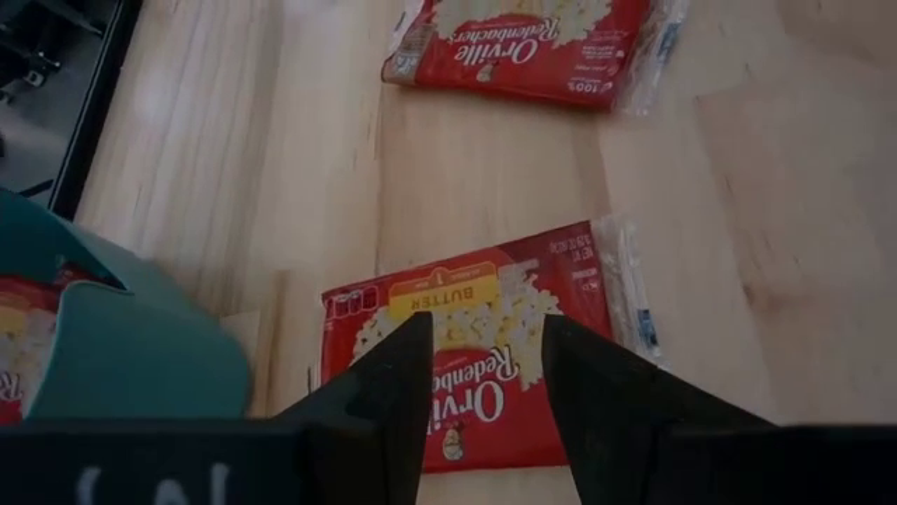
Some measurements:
Laterally, the red popcorn bag at column 568, row 51 lies away from the gripper tips by 2.1 inches to the right.
In my own camera frame, to point at the red popcorn bag at column 568, row 51 I have to go up.
